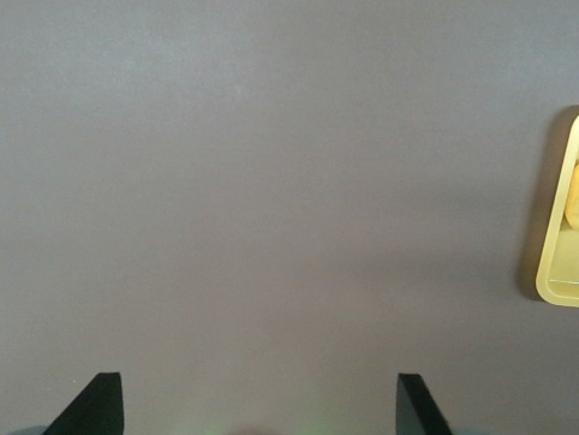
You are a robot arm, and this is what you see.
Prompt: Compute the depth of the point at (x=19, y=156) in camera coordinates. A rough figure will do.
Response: roughly 0.64 meters

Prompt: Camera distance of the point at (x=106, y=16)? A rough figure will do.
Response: roughly 0.60 meters

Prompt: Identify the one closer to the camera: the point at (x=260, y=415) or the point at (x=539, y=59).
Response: the point at (x=539, y=59)

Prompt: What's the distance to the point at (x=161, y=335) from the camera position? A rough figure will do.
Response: roughly 0.68 meters

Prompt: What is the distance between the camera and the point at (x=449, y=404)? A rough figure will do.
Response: roughly 0.67 meters

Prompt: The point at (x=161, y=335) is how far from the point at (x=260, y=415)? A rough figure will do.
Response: roughly 0.19 meters

